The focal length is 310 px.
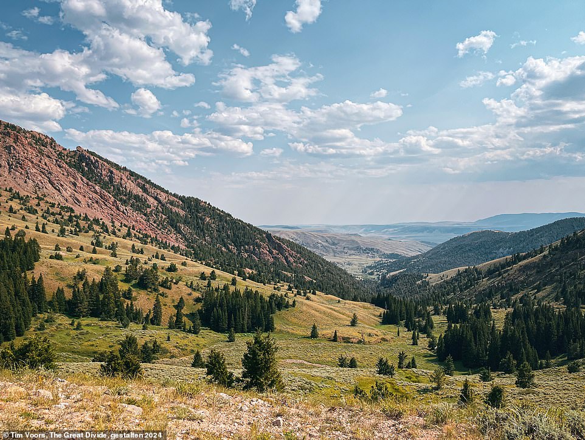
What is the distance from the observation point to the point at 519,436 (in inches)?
634

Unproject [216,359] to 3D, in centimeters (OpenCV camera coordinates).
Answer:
(-866, 1584, 3478)

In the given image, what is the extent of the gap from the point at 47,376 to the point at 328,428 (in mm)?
20196

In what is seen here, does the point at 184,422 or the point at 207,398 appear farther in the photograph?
the point at 207,398

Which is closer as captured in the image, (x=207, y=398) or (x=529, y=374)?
(x=207, y=398)

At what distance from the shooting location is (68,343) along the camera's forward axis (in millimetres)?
78375

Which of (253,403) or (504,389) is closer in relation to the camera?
(253,403)

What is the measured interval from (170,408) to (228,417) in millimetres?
3508

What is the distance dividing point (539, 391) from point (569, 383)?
12229 millimetres

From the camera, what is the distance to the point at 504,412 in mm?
20000

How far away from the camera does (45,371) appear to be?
24.5 meters

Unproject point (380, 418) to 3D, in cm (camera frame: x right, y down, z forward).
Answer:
(578, 1307, 2017)

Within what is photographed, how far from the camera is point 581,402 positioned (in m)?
41.0

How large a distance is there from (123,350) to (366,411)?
1700 inches

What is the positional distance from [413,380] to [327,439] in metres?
66.2

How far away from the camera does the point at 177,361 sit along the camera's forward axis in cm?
7588

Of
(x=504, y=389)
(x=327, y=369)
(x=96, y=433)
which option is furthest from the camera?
(x=327, y=369)

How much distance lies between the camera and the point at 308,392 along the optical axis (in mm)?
38812

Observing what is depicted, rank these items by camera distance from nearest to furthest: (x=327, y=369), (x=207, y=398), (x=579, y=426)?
1. (x=579, y=426)
2. (x=207, y=398)
3. (x=327, y=369)

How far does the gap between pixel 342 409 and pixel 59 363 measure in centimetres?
4773

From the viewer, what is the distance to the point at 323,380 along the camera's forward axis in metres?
54.1

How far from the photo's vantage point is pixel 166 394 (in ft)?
68.7

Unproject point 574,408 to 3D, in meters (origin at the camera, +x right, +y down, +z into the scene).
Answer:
(33.14, 22.13, 36.03)
